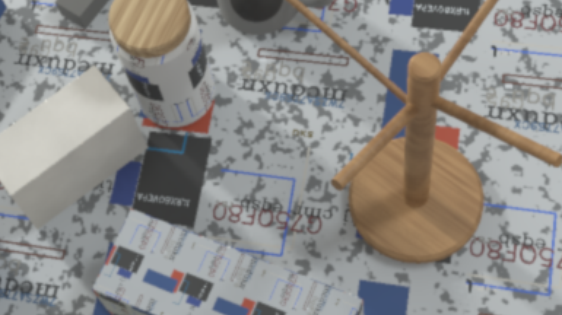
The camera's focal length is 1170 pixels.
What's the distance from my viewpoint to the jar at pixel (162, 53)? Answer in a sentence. From where the picture was taken, the jar at pixel (162, 53) is about 35.4 inches away.
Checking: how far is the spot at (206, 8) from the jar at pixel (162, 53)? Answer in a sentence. Between the spot at (206, 8) and the jar at pixel (162, 53), the distance is 7.0 inches.
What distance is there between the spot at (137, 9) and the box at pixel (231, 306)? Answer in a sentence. Measured point to point, the spot at (137, 9) and the box at pixel (231, 306) are 9.5 inches apart.
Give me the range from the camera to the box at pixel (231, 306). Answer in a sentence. The box at pixel (231, 306) lies at roughly 34.7 inches from the camera.
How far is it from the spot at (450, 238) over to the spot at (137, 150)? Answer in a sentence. The estimated distance from the spot at (137, 150) to the spot at (450, 238) is 10.7 inches.
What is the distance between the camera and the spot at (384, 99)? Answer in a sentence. As far as I can tell, the spot at (384, 99) is 40.0 inches from the camera.
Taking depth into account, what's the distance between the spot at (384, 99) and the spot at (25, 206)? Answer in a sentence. As the crow flies, the spot at (384, 99) to the spot at (25, 206) is 12.5 inches.
